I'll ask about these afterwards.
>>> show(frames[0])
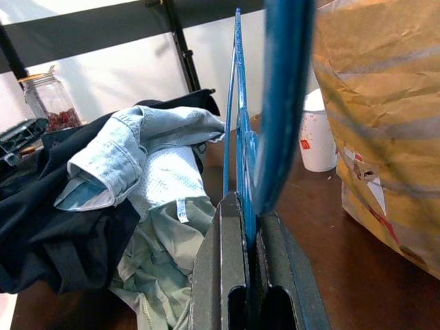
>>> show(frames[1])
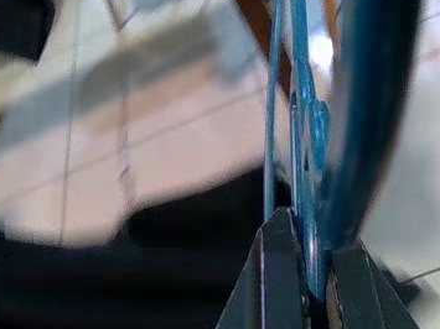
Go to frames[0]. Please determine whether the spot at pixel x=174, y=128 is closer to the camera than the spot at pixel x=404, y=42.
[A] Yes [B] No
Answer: [B] No
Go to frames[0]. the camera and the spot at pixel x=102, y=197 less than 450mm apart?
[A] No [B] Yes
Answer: [B] Yes
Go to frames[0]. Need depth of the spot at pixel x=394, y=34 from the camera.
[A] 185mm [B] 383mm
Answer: [A] 185mm
